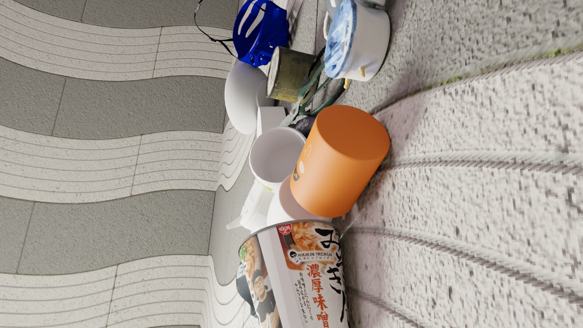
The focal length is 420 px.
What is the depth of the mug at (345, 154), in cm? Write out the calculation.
Opposite edges: (361, 109), (316, 215)
Real size ≈ 12.5 cm
Size in the image = √((361 - 316)² + (215 - 109)²) = 115 px
Depth = focal length · real size / size in the image = 420 · 12.5 / 115 = 45.7 cm
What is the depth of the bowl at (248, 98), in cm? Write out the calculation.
Opposite edges: (247, 63), (247, 134)
Real size ≈ 17.5 cm
Size in the image = 134 - 63 = 71 px
Depth = focal length · real size / size in the image = 420 · 17.5 / 71 = 103.5 cm
